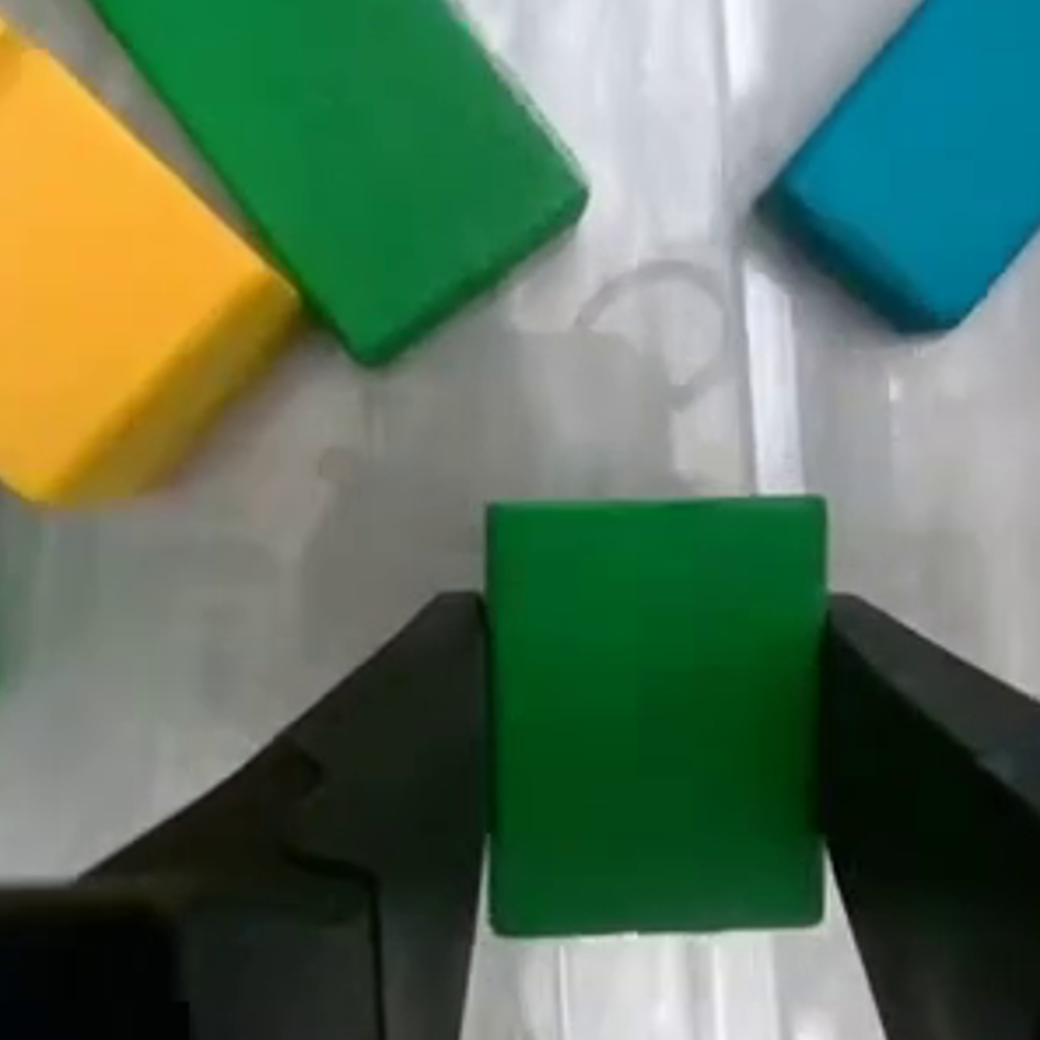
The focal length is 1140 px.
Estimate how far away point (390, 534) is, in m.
0.129
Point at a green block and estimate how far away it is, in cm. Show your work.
Position in the image: (653, 597)
Opposite edges: (656, 507), (660, 930)
Span in the image = √((660 - 656)² + (930 - 507)²) = 423 px
Real span ≈ 3.7 cm
Distance = focal length · real span / span in the image = 1140 · 3.7 / 423 = 10.0 cm
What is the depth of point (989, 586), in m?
0.130
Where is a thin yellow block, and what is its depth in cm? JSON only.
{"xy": [54, 292], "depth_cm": 10.1}
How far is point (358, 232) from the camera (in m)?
0.114
